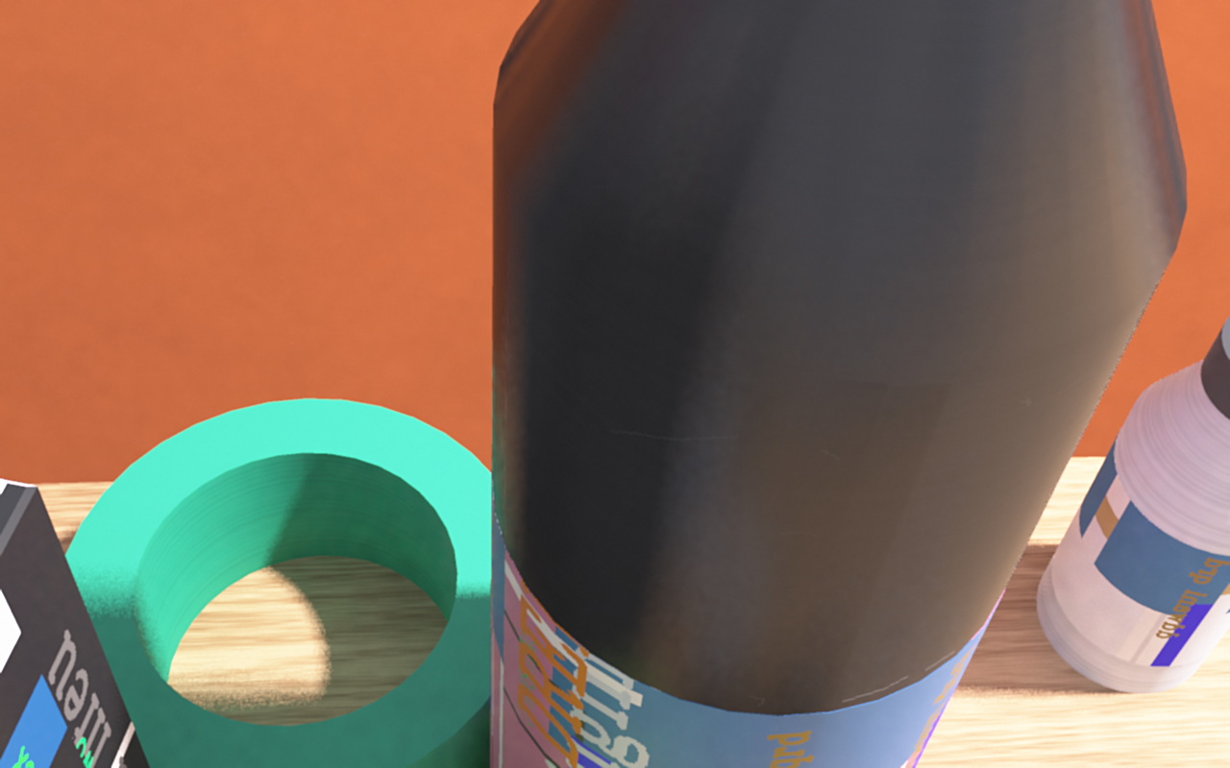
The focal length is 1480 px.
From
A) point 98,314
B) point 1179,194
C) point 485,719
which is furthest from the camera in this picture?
point 98,314

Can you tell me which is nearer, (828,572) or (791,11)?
(791,11)

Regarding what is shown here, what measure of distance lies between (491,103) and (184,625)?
36.0 centimetres

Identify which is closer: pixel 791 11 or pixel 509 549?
pixel 791 11

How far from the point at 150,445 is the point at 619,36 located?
2.492ft

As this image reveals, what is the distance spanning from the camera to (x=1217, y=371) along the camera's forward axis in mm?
333

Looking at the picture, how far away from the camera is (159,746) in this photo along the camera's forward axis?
1.063 feet

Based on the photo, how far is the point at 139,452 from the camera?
0.871 m

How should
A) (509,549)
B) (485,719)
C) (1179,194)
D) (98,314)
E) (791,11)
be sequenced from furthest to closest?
(98,314), (485,719), (509,549), (1179,194), (791,11)

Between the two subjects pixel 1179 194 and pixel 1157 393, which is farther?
pixel 1157 393

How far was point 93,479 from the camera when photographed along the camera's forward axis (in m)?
0.887

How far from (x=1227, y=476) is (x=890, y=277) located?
216mm

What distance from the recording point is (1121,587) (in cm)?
37.5

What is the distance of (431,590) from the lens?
1.323ft

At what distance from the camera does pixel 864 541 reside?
18.5 cm

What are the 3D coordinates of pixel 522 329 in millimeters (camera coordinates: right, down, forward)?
(-12, -7, 190)

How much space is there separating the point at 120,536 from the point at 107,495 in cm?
1.3

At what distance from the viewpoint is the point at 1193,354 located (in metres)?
0.879

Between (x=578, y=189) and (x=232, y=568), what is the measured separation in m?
0.264

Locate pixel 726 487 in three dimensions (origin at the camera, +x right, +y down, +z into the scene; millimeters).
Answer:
(14, 12, 179)

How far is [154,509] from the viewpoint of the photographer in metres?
0.363

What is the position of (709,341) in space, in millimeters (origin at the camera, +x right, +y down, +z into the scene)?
(10, -5, 162)

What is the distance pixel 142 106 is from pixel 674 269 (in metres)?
0.572
